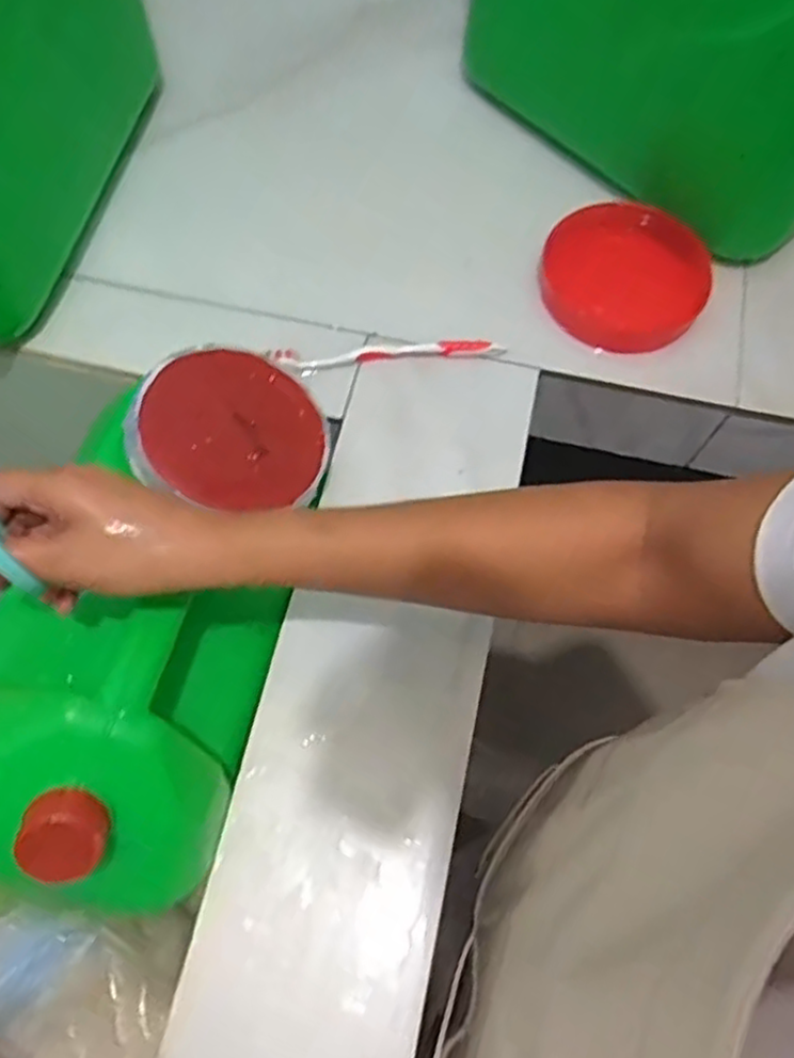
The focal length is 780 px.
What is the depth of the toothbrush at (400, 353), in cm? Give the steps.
Edge pixels: (275, 364), (502, 347)
Real size across the line of sight ≈ 16.5 cm
Size in pixels = √((502 - 275)² + (364 - 347)²) = 228 px
Distance = focal length × real size / size in pixels = 780 × 16.5 / 228 = 56.4 cm
